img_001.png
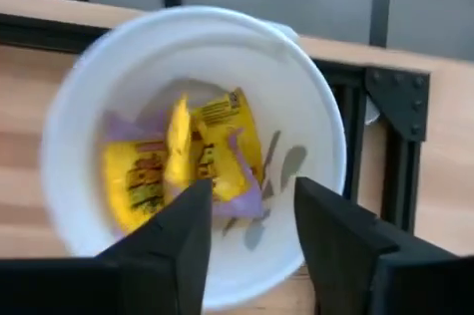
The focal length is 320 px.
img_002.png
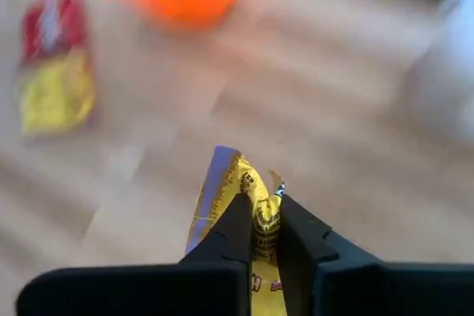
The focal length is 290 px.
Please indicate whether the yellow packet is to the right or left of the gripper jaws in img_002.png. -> left
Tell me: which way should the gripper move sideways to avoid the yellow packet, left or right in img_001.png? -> right
